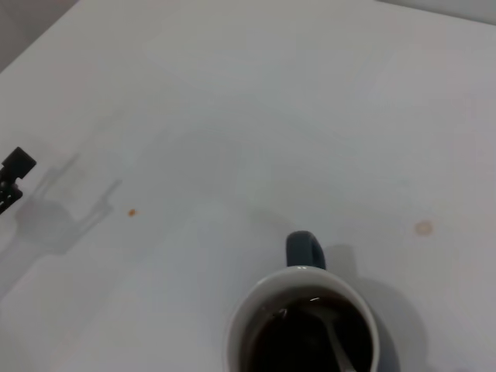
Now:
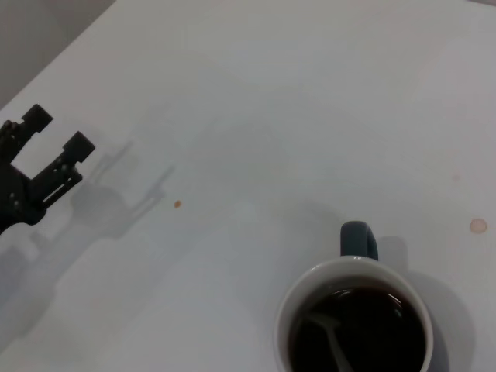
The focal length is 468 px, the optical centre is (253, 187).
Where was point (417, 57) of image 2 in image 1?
[362, 64]
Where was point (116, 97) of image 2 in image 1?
[62, 107]
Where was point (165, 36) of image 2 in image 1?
[113, 44]
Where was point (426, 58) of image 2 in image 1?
[371, 65]
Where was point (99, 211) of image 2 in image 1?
[45, 227]
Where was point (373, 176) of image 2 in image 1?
[322, 182]
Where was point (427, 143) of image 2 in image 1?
[373, 149]
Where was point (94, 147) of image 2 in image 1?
[35, 162]
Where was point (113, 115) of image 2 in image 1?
[59, 126]
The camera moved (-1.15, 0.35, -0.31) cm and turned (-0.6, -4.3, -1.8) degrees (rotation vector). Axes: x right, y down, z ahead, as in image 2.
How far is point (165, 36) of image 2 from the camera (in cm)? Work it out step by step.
Match in image 1: (113, 44)
Lens distortion: small
With the camera's turn undone = (113, 44) rotated by (0.6, 4.3, 1.8) degrees = (155, 38)
Disparity in x = 155 - 165 = -10 px
Pixels from centre = 155 - 253 = -98 px
Depth = (focal length * move right - pixels from centre * move ahead) / disparity = (468 * (-1.15) - (-98) * (-0.31)) / (-10) = (-538.2 - 30.38) / (-10) = -568.58 / (-10) = 56.9 cm
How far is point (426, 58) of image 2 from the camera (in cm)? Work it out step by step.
Match in image 1: (371, 65)
Lens distortion: small
With the camera's turn undone = (371, 65) rotated by (0.6, 4.3, 1.8) degrees = (414, 61)
Disparity in x = 414 - 426 = -12 px
Pixels from centre = 414 - 253 = 161 px
Depth = (focal length * move right - pixels from centre * move ahead) / disparity = (468 * (-1.15) - 161 * (-0.31)) / (-12) = (-538.2 - (-49.91)) / (-12) = -488.29 / (-12) = 40.7 cm
